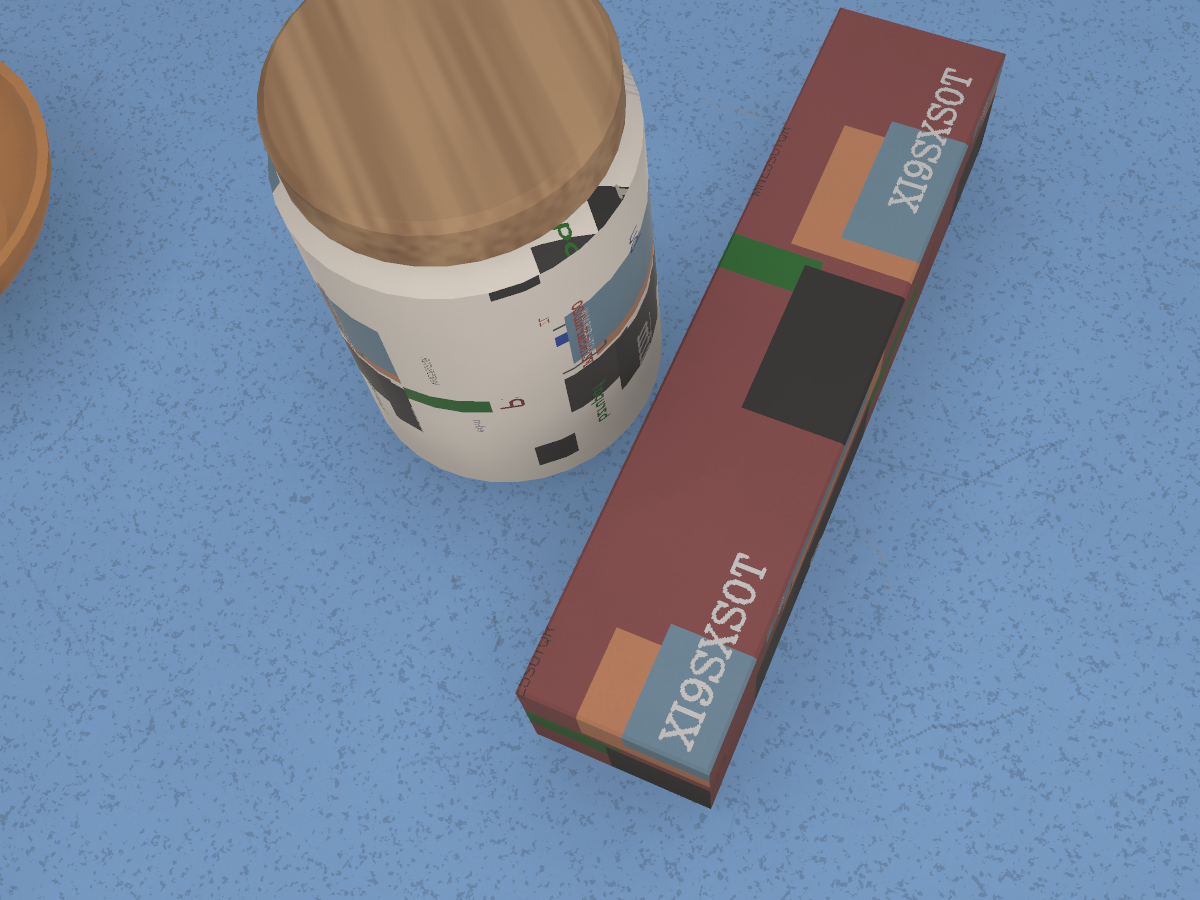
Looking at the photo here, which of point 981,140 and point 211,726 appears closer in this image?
point 211,726

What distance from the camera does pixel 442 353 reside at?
303mm

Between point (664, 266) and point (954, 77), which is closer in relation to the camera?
point (954, 77)

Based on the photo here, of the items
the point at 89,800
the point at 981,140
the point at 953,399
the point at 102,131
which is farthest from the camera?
the point at 102,131

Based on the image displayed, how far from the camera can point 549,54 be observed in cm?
27.9

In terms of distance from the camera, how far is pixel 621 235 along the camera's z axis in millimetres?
296

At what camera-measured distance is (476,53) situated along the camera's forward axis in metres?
0.281

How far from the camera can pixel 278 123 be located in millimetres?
278

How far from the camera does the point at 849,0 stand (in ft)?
1.412

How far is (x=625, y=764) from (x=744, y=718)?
30 mm

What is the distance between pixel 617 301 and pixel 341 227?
0.069 m

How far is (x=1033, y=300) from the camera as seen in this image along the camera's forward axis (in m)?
0.382

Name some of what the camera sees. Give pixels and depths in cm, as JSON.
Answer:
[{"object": "jar", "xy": [473, 219], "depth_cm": 26.5}]

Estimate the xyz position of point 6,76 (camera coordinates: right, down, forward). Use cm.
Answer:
(-17.0, -10.7, 40.2)

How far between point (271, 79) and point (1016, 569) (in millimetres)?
212

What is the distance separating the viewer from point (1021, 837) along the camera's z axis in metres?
0.325

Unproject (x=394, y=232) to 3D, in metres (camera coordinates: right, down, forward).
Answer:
(-0.039, -0.041, 0.267)

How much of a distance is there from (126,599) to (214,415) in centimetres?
5.6
